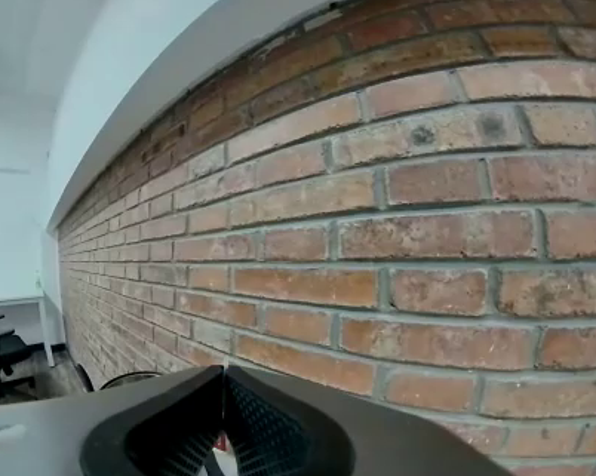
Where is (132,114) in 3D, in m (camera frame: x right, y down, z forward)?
(-0.370, -0.314, 0.409)

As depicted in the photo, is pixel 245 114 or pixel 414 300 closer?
pixel 414 300

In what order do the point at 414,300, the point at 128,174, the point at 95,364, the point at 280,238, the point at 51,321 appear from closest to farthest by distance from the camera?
1. the point at 414,300
2. the point at 280,238
3. the point at 128,174
4. the point at 95,364
5. the point at 51,321

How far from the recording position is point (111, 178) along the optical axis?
659 mm

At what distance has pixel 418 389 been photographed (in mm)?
231

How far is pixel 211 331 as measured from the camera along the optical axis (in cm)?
38.0

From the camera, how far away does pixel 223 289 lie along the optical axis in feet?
1.219

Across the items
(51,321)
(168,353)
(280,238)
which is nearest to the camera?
(280,238)

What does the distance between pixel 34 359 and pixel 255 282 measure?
8.709 ft

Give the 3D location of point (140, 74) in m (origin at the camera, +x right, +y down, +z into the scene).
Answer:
(-0.270, -0.325, 0.308)

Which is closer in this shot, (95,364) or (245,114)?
(245,114)

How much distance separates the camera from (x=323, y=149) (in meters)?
0.305

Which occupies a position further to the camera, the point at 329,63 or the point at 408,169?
the point at 329,63

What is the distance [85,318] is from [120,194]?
0.912 metres

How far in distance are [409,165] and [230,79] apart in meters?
0.362

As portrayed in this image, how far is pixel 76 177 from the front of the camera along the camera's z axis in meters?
0.607

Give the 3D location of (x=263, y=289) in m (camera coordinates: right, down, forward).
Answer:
(-0.051, 0.079, 0.335)

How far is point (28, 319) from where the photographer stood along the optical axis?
1036 millimetres

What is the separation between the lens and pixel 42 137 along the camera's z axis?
139.0cm

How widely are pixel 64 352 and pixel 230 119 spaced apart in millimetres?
2764

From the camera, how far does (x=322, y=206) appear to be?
30.3 cm

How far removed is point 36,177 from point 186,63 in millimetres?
2760

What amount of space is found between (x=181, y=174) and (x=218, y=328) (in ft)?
1.121
